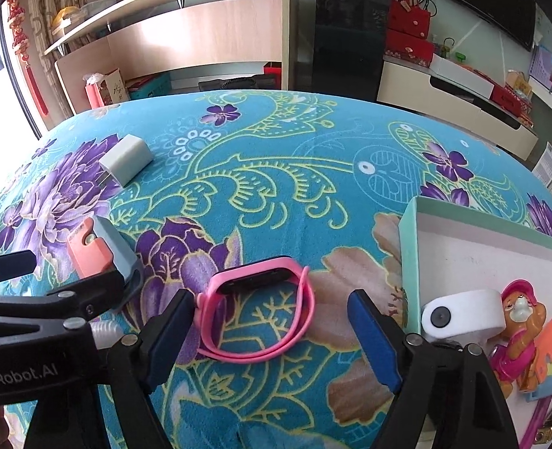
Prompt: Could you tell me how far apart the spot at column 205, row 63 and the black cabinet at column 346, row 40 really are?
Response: The distance is about 0.789 meters.

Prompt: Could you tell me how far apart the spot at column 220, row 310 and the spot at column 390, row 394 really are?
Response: The distance is about 0.104 meters.

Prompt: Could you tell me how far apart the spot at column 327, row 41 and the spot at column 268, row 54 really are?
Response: The distance is about 0.372 meters.

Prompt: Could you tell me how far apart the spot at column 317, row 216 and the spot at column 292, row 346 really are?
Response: The distance is about 0.084 meters.

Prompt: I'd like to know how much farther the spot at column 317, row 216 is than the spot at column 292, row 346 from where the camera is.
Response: The spot at column 317, row 216 is 0.048 meters farther back.

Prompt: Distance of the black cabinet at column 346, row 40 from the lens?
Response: Estimated at 0.759 meters.

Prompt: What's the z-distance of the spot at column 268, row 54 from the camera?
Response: Its depth is about 1.018 meters.

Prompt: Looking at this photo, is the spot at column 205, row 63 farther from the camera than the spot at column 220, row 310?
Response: Yes.

